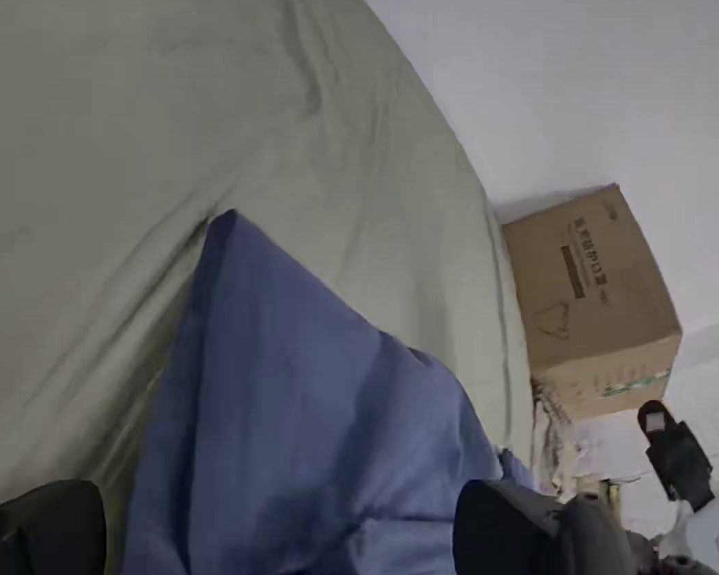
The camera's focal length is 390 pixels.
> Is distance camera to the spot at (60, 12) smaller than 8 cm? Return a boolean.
false
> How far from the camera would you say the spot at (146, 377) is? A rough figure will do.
about 12 cm
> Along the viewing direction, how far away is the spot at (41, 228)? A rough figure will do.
about 10 cm
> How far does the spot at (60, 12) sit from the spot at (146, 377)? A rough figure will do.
about 19 cm
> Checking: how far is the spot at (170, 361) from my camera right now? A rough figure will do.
about 13 cm
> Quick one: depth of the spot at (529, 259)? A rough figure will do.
about 131 cm
